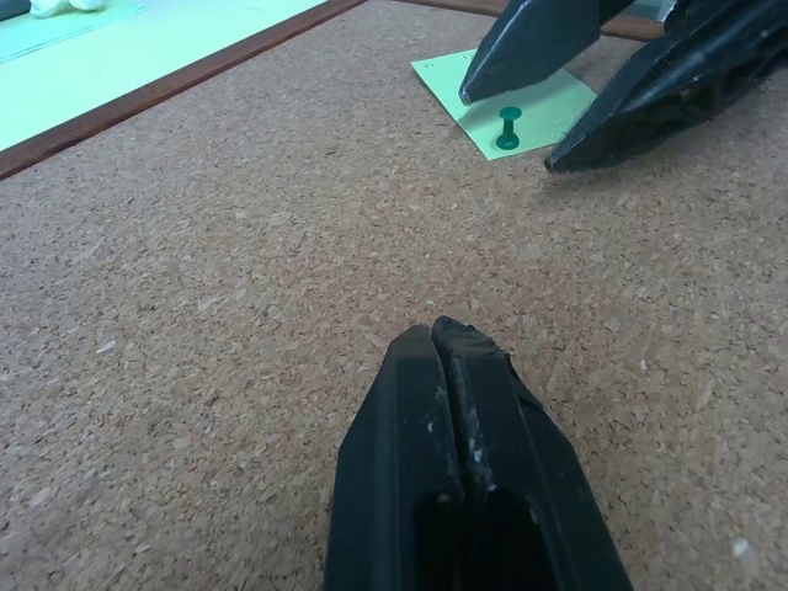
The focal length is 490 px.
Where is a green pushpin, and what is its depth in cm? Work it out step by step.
Pixel: (507, 140)
Edges: (507, 149), (510, 108)
Apparent size = √((510 − 507)² + (149 − 108)²) = 41 px
Real size ≈ 1.3 cm
Depth = focal length × real size ÷ apparent size = 490 × 1.3 ÷ 41 = 15.5 cm
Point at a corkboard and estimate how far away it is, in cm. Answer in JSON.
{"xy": [239, 243], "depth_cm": 14.0}
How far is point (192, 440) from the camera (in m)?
0.10
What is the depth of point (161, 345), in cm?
11.8
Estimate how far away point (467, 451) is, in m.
0.06
